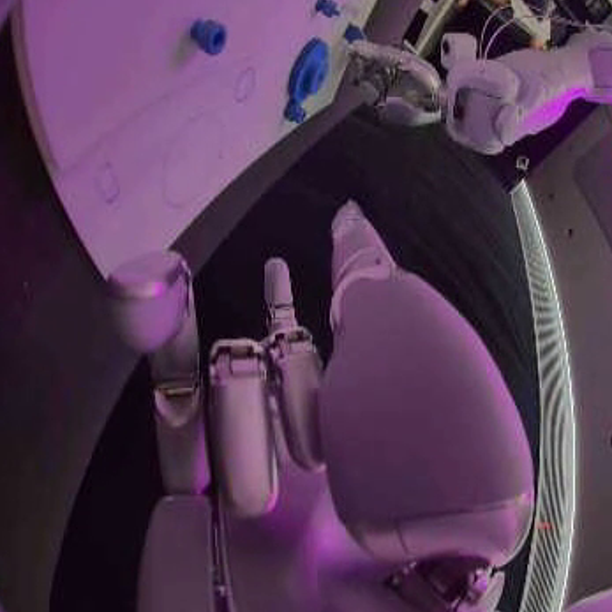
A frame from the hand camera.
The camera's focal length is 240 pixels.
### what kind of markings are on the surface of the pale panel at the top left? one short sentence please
it has faint rounded outlines on it.

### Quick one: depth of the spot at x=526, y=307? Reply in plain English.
The camera depth at the spot at x=526, y=307 is 112.8 cm.

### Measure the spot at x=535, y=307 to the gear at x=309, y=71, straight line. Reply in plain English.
From the spot at x=535, y=307 to the gear at x=309, y=71 it is 180.0 cm.

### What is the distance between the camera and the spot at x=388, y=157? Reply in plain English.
The camera is separated from the spot at x=388, y=157 by 114.6 cm.

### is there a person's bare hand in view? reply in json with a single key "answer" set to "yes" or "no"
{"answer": "no"}

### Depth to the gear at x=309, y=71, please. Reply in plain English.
The distance from the camera to the gear at x=309, y=71 is 20.4 cm.

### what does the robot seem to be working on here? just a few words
assembling blue parts on a board

